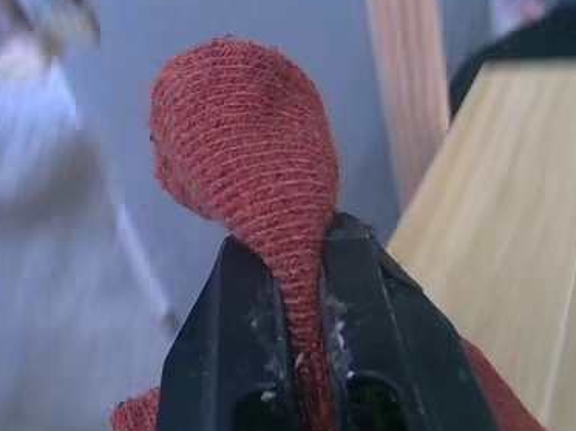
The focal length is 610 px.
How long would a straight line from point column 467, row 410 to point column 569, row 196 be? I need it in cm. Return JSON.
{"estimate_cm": 36.9}
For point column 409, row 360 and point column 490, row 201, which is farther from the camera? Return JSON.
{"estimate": "point column 490, row 201"}
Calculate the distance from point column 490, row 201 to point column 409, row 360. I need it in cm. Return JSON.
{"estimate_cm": 35.7}
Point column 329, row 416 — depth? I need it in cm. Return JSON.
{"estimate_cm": 7.2}
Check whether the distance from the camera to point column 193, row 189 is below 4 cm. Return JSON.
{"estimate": false}
